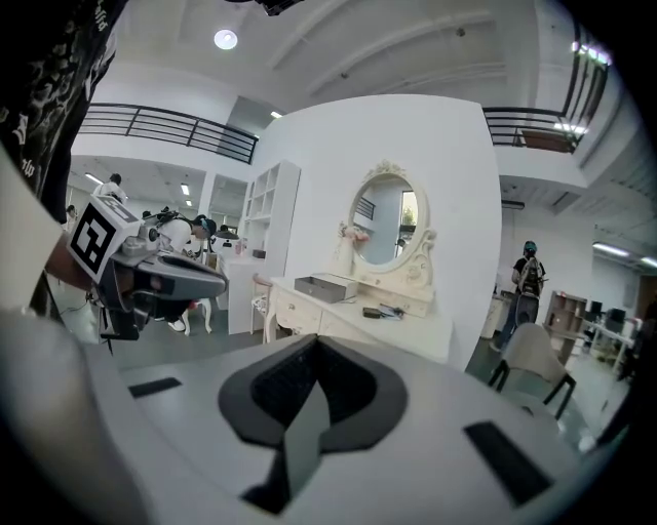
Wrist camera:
The estimated depth of the spot at pixel (357, 151) from the camera is 102 cm.
Along the camera's viewing axis, the spot at pixel (200, 153) is 234 cm out.
From the lens, the spot at pixel (346, 138) is about 110 cm away.
Taking the spot at pixel (458, 337) as the reference, the spot at pixel (389, 201) is farther away by 31 cm.
The spot at pixel (412, 305) is at a depth of 62 cm.
